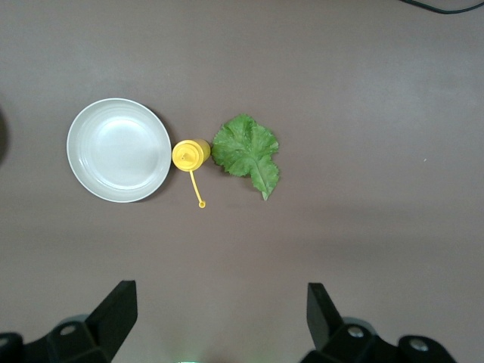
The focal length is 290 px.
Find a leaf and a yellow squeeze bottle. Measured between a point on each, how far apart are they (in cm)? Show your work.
Leaf: at (244, 147), depth ≈ 56.9 cm
Yellow squeeze bottle: at (190, 154), depth ≈ 43.0 cm
Difference across the image ≈ 8.4 cm
Depth difference = 56.9 - 43.0 = 13.9 cm
Distance = sqrt(difference across the image^2 + depth difference^2) = sqrt(8.4^2 + 13.9^2) = 16.2 cm
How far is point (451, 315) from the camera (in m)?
0.66
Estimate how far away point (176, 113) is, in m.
0.57
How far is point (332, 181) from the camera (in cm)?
59.5
